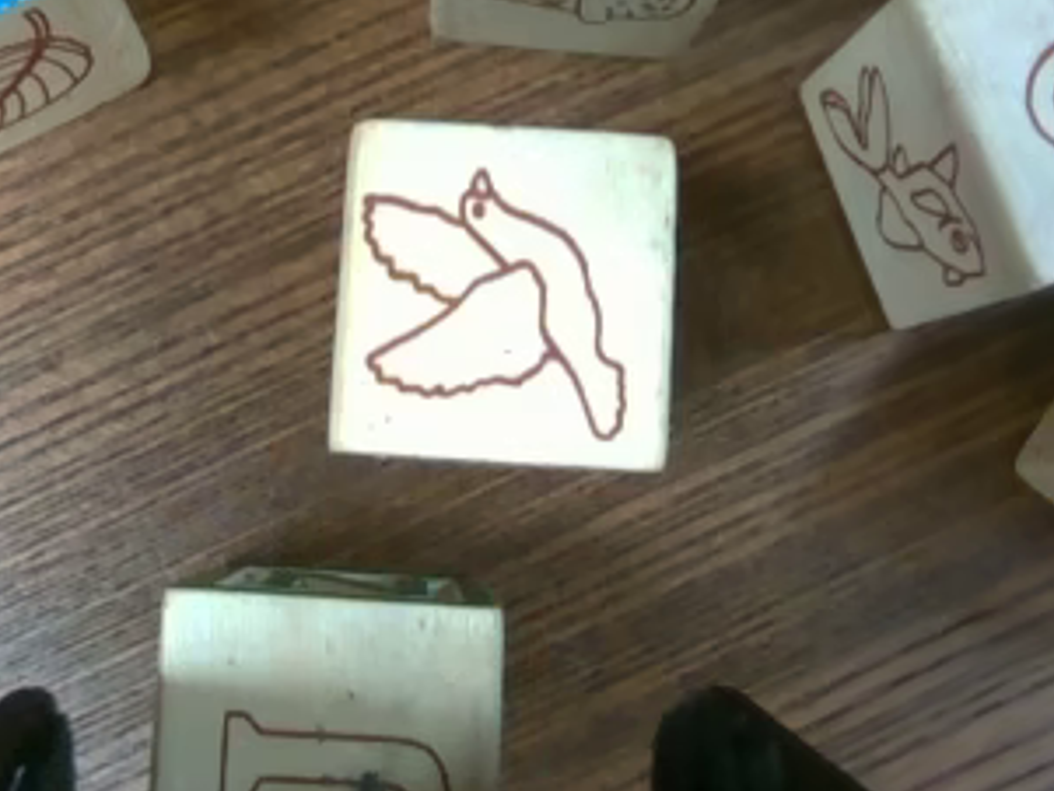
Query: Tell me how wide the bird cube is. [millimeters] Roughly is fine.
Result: 29 mm
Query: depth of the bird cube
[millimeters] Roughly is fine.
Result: 99 mm
